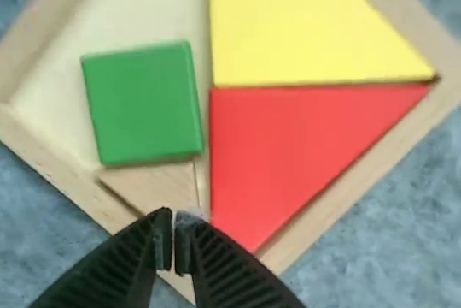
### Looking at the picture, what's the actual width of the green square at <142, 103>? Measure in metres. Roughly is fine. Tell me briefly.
Maybe 0.04 metres.

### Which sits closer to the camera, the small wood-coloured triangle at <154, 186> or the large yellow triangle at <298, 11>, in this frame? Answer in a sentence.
The nearer one is the large yellow triangle.

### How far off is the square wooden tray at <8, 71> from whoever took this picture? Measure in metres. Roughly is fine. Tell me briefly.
Around 0.13 metres.

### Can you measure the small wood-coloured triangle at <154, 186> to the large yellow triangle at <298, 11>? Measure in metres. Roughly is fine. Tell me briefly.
Approximately 0.07 metres.

